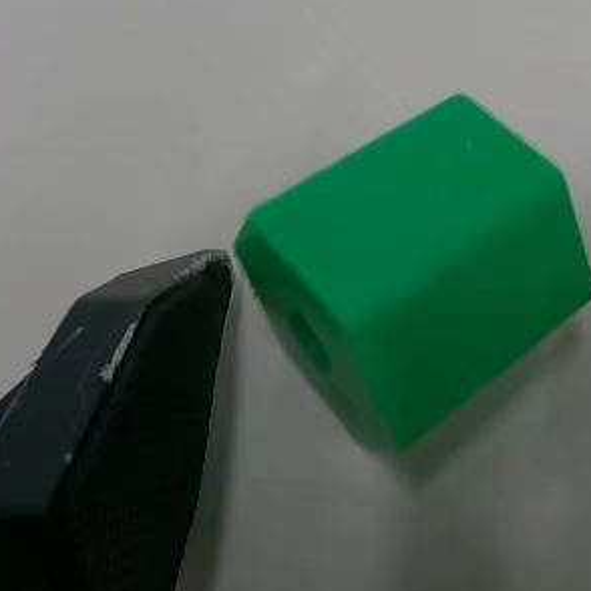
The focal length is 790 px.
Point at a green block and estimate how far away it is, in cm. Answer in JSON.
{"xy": [425, 262], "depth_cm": 8.0}
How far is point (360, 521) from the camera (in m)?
0.089
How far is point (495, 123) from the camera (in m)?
0.092
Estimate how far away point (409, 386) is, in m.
0.080
